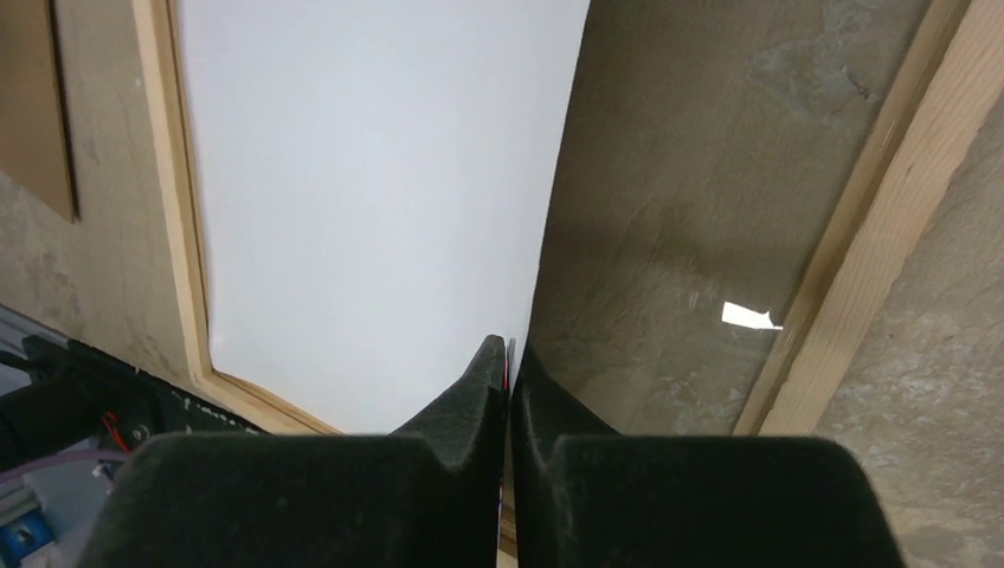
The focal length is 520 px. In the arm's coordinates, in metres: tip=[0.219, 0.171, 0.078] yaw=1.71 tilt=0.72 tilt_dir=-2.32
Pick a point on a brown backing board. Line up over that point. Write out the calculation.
Brown backing board: pixel (32, 141)
Where the gripper would land: (590, 277)
Offset right in the image ~ -0.413 m
Offset up in the image ~ 0.040 m
Image right, in the arm's axes = (cos(yaw), sin(yaw)) = (cos(1.71), sin(1.71)) = (-0.139, 0.990)
Image up, in the arm's axes = (-sin(yaw), cos(yaw)) = (-0.990, -0.139)
Move = offset right * image right + offset up * image up = -0.413 * (-0.139, 0.990) + 0.040 * (-0.990, -0.139) = (0.018, -0.414) m
Target = tip + move = (0.219, 0.171) + (0.018, -0.414) = (0.237, -0.243) m
Distance to move = sqrt(0.018**2 + (-0.414)**2) = 0.414 m
Lined up before the move (within 0.02 m)? 0.414 >= 0.02, so no
